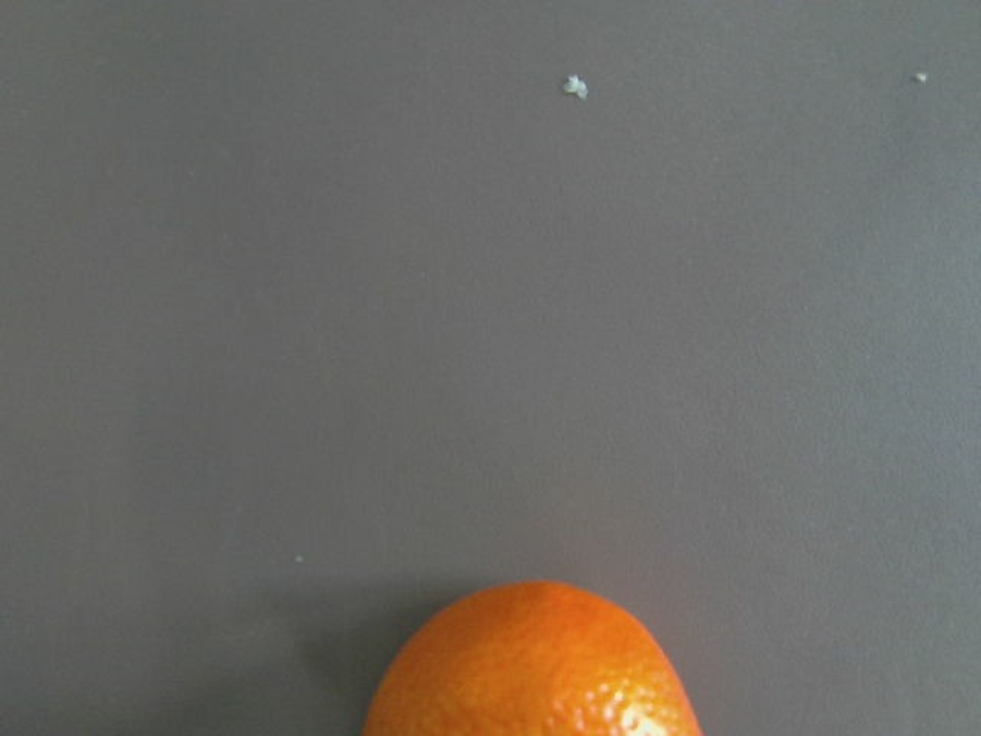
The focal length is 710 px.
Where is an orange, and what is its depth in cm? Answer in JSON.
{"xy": [523, 658], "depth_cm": 12.8}
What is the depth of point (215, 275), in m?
0.182
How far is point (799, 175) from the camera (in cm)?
17.5
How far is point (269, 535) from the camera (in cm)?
17.9
